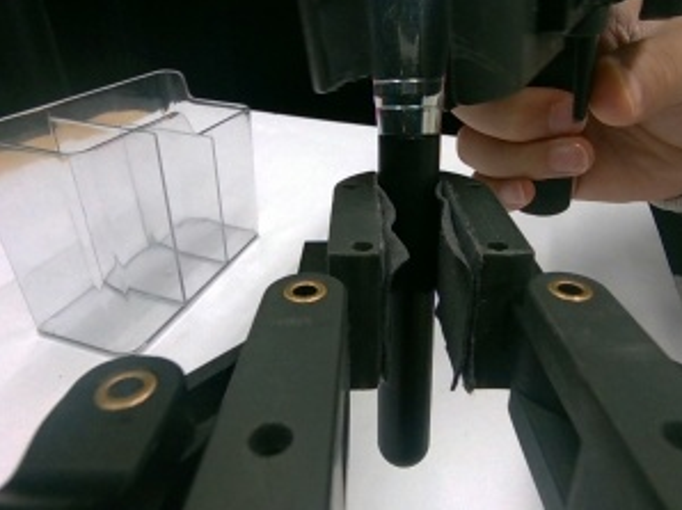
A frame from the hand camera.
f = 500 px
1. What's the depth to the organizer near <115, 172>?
The depth is 0.199 m.
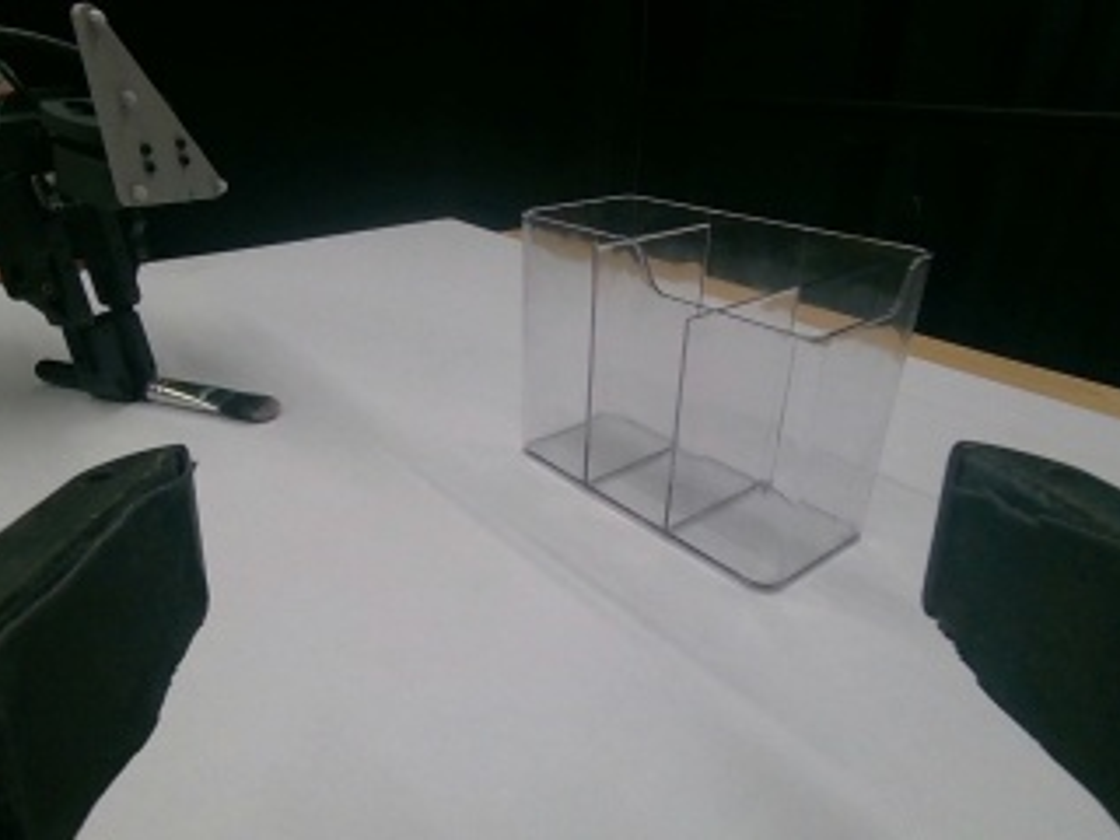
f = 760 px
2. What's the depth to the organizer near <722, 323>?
The depth is 0.222 m.
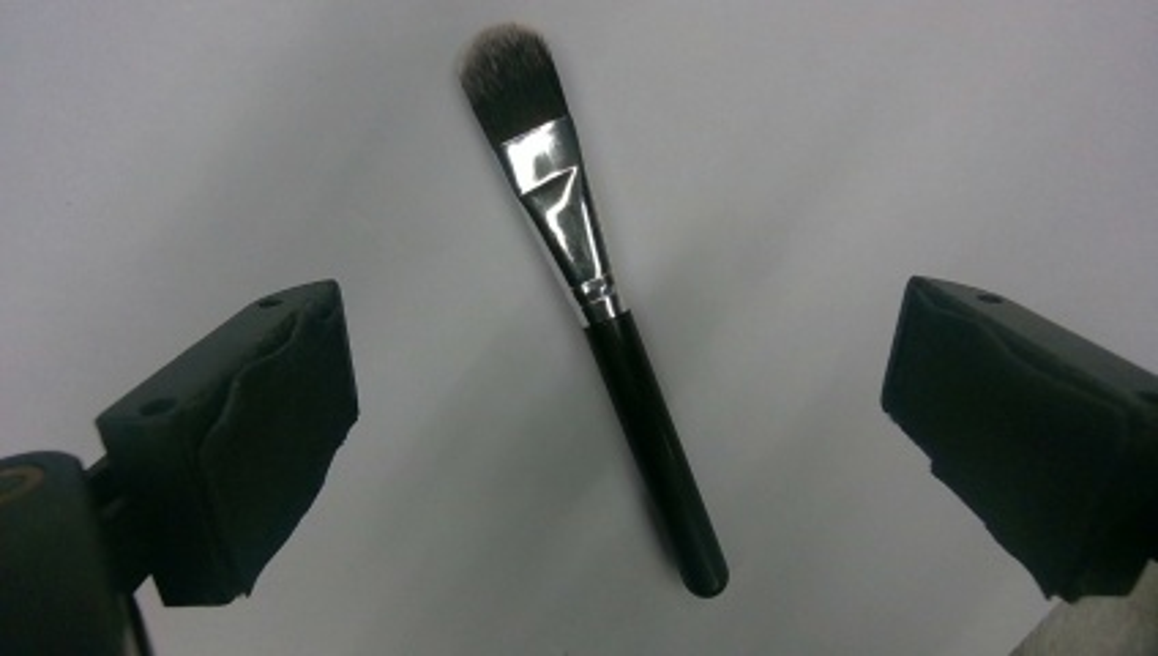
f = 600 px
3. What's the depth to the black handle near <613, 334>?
The depth is 0.143 m.
